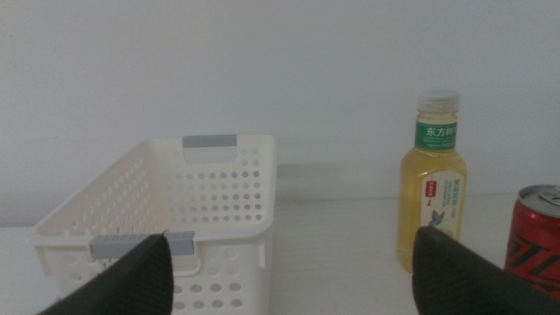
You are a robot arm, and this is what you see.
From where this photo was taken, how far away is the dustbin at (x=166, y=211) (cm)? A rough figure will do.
From the viewpoint of this photo, the dustbin at (x=166, y=211) is 55 centimeters away.
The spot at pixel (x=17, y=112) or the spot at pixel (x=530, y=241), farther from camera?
Of the spot at pixel (x=17, y=112) and the spot at pixel (x=530, y=241), the camera is farther from the spot at pixel (x=17, y=112).
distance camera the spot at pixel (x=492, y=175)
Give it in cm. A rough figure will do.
Measured from the camera, the spot at pixel (x=492, y=175) is 64 centimeters away.
